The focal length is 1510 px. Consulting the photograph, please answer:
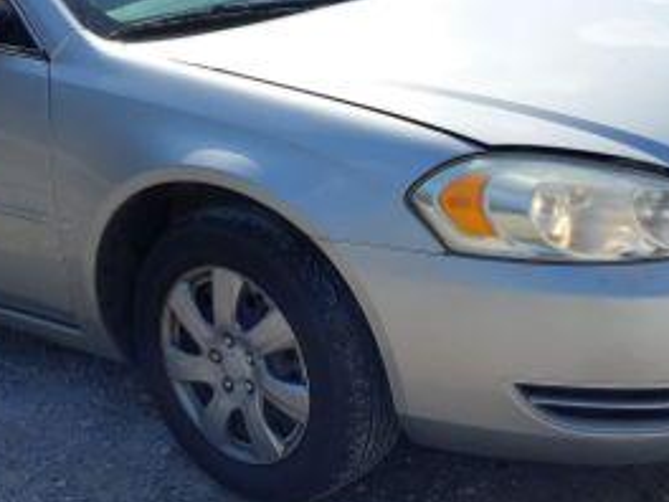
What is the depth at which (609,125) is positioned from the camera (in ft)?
10.1

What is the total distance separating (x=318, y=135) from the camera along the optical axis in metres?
3.16

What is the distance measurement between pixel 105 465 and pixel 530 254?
145 centimetres

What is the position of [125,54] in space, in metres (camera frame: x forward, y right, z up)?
(3.55, -0.49, 0.46)

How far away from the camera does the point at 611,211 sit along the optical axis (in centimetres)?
296

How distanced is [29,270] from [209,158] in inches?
31.1

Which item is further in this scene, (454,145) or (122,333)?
(122,333)

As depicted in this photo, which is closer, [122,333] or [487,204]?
[487,204]

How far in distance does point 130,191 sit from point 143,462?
0.79 meters

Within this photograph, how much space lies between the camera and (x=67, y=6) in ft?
12.1

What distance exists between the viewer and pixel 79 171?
358cm

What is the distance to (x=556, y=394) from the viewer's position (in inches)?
119

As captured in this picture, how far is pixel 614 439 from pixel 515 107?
0.71 m

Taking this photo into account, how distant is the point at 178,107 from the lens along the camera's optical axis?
3.38m

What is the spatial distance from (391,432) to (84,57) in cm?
116

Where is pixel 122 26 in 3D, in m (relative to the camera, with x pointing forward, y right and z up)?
(3.66, -0.51, 0.54)

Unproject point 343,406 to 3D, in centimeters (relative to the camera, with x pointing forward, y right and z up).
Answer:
(320, 2, -33)

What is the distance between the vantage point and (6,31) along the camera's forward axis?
3.75 meters

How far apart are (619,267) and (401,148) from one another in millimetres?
500

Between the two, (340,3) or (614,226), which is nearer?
(614,226)

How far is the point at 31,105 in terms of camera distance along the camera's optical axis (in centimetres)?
367
